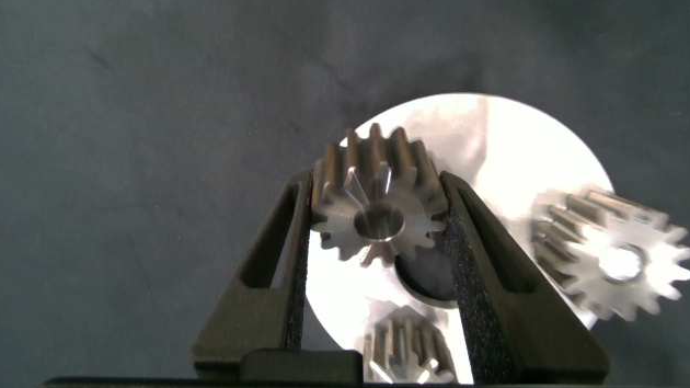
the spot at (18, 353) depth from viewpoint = 20cm.
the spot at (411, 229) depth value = 11cm.
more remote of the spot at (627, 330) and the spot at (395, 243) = The spot at (627, 330).
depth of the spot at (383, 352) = 16cm.
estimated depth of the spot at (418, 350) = 15cm.
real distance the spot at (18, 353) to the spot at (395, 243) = 23cm.
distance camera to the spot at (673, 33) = 14cm.
